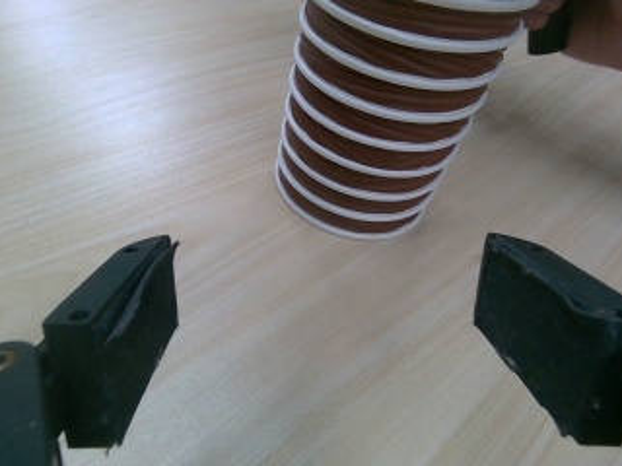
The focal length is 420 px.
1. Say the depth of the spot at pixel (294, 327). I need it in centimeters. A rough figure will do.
Around 18 cm.
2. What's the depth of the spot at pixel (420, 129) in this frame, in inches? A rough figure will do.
Around 7 in.
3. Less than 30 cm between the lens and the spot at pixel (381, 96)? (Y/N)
Y.
